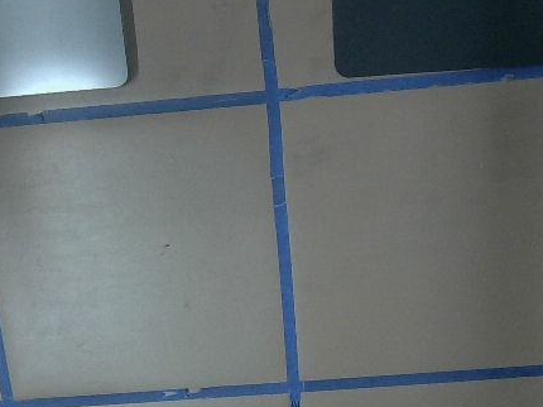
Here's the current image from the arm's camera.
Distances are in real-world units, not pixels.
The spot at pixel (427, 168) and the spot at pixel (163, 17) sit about 0.233 metres from each other.
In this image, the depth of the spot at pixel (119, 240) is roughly 0.473 metres.
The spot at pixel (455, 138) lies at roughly 0.459 metres from the camera.
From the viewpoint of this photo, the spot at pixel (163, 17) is 0.447 metres away.
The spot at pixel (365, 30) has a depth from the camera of 0.447 metres.
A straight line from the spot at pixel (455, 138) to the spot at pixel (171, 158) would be 0.221 metres long.
